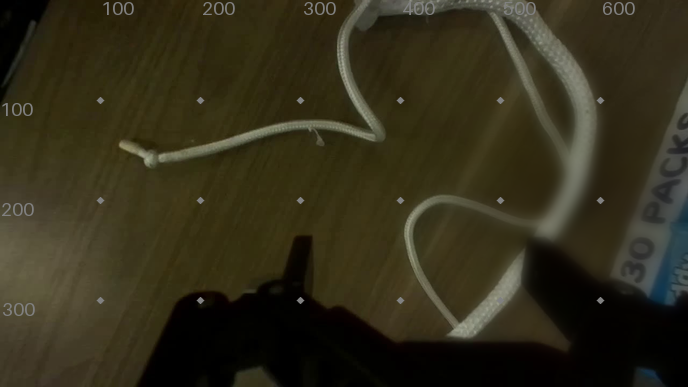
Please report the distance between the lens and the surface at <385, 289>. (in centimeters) 29.2 cm or so.
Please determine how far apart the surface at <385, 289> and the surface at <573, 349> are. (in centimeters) Best guess: 21.3 cm.
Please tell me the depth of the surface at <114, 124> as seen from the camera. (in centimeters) I'd estimate 25.4 cm.
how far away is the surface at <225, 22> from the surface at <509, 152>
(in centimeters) Close to 21.6 cm.
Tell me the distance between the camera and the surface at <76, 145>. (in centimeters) The camera is 25.3 cm from the surface at <76, 145>.
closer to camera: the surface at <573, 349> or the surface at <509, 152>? Going with the surface at <573, 349>.
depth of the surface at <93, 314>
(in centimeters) 26.9 cm, roughly.
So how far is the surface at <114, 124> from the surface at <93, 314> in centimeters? Straight line: 13.0 cm.
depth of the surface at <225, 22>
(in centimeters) That's 25.4 cm.
